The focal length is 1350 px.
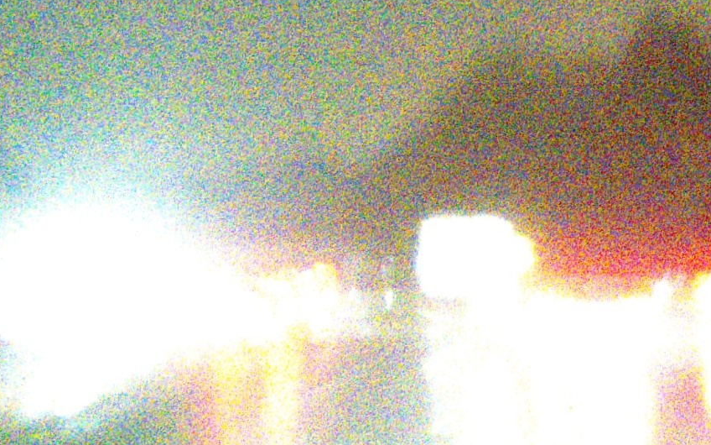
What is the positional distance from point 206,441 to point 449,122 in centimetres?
2911

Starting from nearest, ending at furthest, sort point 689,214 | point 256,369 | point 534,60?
point 256,369 < point 534,60 < point 689,214

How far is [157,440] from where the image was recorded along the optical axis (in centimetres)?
1358

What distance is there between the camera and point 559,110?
1642 inches

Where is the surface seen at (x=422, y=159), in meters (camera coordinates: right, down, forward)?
(2.05, -1.84, 42.03)

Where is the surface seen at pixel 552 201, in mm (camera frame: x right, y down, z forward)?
(6080, -656, 41817)

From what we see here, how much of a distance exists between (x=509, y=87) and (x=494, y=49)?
1192 millimetres

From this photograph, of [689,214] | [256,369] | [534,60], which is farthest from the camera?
[689,214]

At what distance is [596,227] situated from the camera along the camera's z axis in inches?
1636

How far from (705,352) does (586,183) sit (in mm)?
9073

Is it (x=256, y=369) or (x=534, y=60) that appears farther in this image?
(x=534, y=60)

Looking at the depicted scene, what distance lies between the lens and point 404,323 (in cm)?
4209

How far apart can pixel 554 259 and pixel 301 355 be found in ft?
42.3

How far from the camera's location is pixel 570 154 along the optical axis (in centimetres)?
4163

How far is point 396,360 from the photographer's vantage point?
137 ft

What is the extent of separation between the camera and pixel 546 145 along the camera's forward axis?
41.8m

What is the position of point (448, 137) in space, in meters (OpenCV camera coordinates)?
(2.85, -2.51, 41.92)

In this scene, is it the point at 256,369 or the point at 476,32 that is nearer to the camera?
the point at 256,369

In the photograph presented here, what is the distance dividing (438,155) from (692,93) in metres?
33.7

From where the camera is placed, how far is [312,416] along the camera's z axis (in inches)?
606

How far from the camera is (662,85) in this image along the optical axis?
235 feet

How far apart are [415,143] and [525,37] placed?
457 cm
